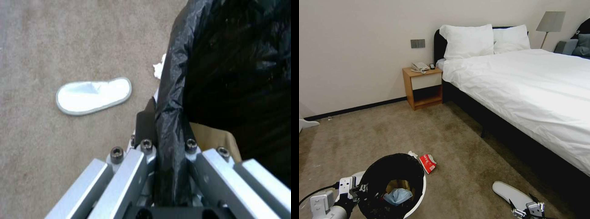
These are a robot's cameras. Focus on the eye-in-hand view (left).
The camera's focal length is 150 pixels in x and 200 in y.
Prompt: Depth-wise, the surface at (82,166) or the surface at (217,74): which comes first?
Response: the surface at (217,74)

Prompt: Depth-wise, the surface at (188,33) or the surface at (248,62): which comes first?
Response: the surface at (188,33)

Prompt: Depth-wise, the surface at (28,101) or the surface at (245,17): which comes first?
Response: the surface at (245,17)

